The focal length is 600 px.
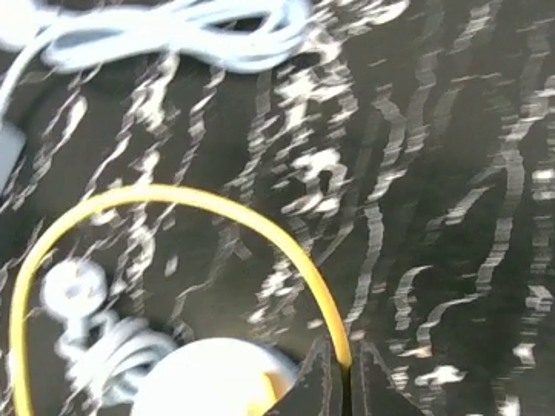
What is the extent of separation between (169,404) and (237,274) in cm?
8.9

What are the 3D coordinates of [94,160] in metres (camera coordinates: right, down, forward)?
(-0.123, -0.031, 0.435)

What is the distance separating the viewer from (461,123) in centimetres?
36.6

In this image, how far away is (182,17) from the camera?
0.415 m

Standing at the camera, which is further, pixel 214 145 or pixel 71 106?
pixel 71 106

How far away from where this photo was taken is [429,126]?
0.371 meters

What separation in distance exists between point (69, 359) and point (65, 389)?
19mm

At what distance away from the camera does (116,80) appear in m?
0.446

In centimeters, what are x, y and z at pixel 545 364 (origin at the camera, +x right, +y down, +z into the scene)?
(15.0, 8.7, 31.5)

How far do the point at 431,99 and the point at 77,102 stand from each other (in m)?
0.246

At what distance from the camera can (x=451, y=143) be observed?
36.5cm

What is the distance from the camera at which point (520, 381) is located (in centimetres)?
31.7

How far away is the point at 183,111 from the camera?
424mm

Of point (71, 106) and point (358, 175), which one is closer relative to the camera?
point (358, 175)

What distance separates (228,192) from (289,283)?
0.073 metres

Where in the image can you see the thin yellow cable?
(163,195)

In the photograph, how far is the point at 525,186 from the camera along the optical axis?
34.5cm

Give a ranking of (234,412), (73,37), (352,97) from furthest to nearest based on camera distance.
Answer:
(73,37), (352,97), (234,412)
